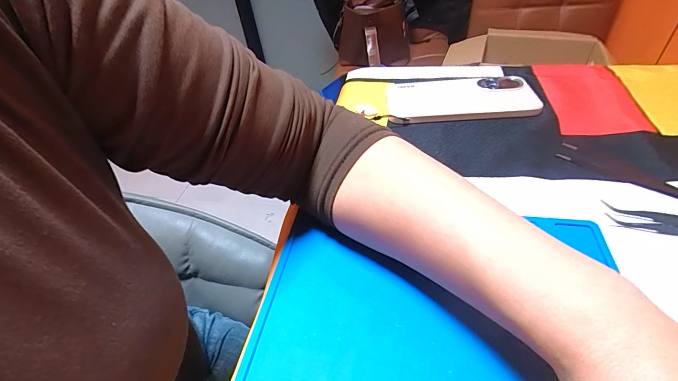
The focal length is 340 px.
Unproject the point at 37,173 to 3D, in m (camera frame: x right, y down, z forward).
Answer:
(-0.120, -0.007, 0.136)

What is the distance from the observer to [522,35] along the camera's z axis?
979 mm

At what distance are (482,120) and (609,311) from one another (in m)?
0.264

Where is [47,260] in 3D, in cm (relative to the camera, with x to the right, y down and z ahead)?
(-11.7, 2.8, 13.8)

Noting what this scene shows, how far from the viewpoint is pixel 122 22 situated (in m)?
0.148

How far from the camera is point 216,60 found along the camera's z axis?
18.4 centimetres

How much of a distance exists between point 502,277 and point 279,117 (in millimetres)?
152

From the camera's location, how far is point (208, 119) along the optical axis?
186mm

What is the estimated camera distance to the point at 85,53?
14.0cm

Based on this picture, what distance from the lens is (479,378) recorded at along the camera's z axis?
182 mm

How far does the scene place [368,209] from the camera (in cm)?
21.7

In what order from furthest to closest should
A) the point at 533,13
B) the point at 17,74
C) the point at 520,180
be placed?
the point at 533,13, the point at 520,180, the point at 17,74

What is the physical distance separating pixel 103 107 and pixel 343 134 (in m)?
0.138

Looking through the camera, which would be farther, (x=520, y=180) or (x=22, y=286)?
(x=520, y=180)

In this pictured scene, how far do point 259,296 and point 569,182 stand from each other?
0.406 meters

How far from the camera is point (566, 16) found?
101.2 centimetres

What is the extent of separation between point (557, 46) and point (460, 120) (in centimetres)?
81.6

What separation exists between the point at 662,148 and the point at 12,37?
444 mm

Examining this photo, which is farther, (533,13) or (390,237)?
(533,13)

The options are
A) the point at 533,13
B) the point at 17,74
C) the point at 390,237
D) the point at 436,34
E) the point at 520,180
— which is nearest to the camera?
the point at 17,74

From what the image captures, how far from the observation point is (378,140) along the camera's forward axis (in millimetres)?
231

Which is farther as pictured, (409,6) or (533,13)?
(409,6)

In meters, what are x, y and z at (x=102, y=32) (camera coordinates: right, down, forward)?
(-0.098, -0.066, 0.142)
